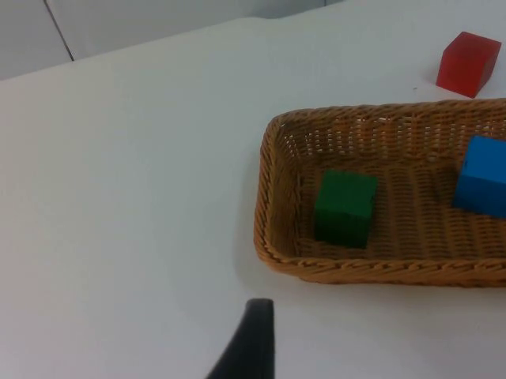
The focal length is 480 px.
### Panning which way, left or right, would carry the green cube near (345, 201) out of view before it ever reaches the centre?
left

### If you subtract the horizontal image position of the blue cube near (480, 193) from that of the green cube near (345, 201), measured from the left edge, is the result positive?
no

